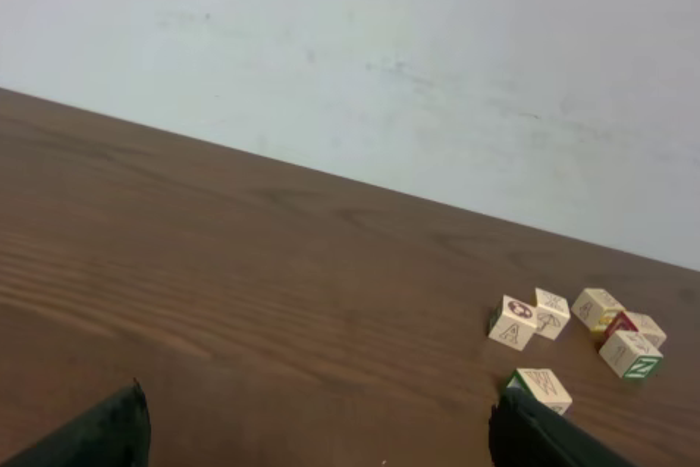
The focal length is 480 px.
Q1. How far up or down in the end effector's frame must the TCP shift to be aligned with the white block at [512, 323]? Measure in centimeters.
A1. It's 16.1 cm down in the gripper's frame.

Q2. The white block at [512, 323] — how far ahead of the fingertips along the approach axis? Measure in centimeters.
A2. Close to 25.5 cm.

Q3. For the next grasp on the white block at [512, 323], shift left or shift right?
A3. I'd say right.

